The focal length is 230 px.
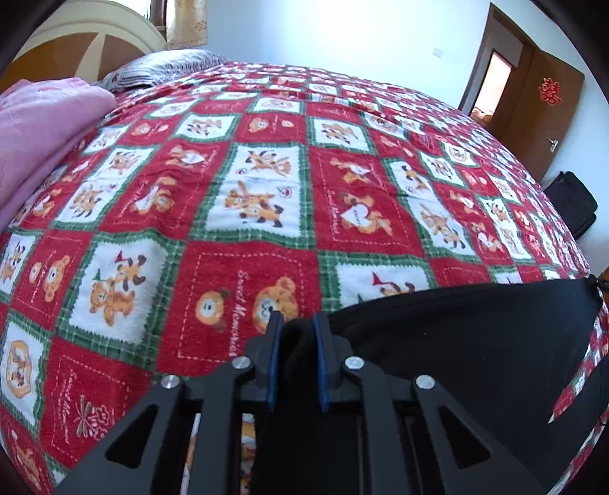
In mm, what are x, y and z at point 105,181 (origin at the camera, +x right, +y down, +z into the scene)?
(-216, -88, 185)

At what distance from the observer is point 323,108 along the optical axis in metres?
0.353

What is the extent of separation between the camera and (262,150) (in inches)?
9.48

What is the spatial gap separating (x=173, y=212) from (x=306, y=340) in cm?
14.4

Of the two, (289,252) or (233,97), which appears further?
(233,97)

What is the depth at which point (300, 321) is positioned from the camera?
0.116 meters

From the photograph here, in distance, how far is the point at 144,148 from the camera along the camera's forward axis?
22.9 cm

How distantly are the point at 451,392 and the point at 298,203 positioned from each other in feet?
0.608

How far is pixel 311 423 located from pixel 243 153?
0.251m

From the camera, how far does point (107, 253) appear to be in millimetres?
135

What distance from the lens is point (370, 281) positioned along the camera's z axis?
0.153 m

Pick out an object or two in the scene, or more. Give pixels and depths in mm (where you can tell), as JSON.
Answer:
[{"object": "pants", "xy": [456, 342], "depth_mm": 127}, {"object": "pink quilt", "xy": [45, 129]}, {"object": "bed", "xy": [266, 171], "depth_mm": 217}]

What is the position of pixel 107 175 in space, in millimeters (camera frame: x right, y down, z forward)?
(-222, -98, 191)

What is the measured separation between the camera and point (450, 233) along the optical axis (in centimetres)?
20.8

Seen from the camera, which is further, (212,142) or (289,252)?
(212,142)

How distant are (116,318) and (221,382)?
99mm

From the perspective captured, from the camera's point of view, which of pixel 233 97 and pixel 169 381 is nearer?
pixel 169 381

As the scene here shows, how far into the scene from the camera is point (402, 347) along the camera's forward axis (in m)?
0.123
